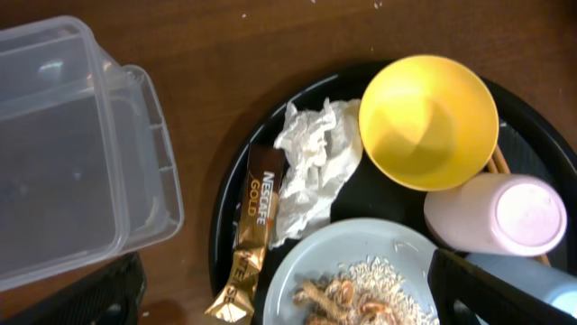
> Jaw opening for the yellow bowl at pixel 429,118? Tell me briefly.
Probably around 11.8 centimeters.
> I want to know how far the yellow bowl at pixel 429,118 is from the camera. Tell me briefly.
Around 29.4 centimeters.
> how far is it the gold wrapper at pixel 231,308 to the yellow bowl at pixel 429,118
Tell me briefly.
roughly 26.0 centimeters
